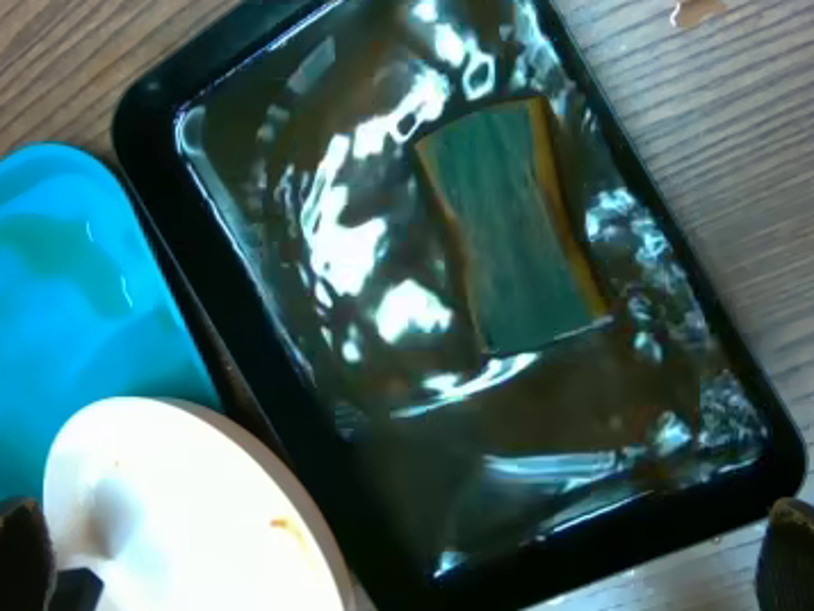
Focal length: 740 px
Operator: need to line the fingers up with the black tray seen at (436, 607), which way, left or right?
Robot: right
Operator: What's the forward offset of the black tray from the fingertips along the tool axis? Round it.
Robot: 18 centimetres
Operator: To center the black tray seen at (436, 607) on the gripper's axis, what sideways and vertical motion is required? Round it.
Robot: right by 2 centimetres / down by 22 centimetres
